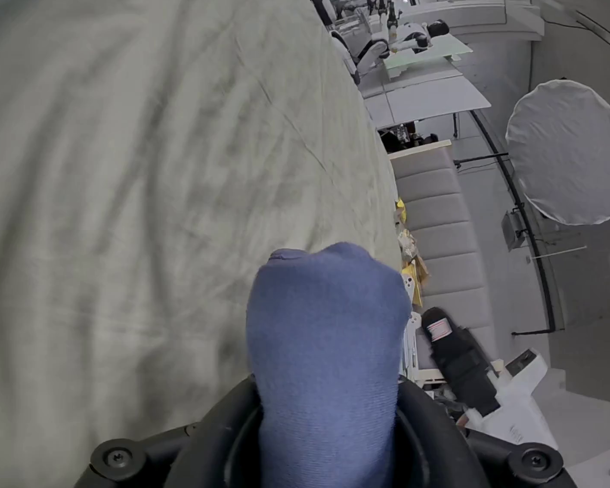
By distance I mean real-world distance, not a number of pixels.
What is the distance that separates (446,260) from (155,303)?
1.094 metres

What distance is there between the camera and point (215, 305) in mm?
124

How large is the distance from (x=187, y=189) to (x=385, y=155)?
1233 mm

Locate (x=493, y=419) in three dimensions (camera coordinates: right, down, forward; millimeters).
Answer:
(169, 160, 138)

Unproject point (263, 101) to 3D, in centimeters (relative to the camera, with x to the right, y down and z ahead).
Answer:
(-4.0, -13.0, 20.1)

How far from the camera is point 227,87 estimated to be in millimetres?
157

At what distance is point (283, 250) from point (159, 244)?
3.69 inches

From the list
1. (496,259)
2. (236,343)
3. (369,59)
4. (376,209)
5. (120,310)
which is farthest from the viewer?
(496,259)

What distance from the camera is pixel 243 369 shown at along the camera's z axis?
0.131 meters

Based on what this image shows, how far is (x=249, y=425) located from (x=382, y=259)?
1.777 feet

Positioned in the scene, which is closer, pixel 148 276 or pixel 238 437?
pixel 238 437

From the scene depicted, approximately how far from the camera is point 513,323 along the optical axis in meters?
4.441

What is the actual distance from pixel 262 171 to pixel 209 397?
0.159m

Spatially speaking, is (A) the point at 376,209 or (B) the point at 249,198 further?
(A) the point at 376,209

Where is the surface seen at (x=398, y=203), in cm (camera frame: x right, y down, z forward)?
(41.8, -18.8, 103.8)

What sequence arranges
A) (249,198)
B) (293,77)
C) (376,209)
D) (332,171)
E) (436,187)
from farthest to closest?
1. (436,187)
2. (376,209)
3. (332,171)
4. (293,77)
5. (249,198)

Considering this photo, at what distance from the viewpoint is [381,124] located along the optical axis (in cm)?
264.4

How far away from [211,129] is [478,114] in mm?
9583

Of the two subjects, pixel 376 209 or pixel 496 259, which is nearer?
pixel 376 209

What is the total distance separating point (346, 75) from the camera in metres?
0.729

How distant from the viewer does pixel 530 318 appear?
421.5 cm

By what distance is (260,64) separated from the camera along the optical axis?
206 mm

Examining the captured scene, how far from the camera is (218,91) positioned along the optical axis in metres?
0.148
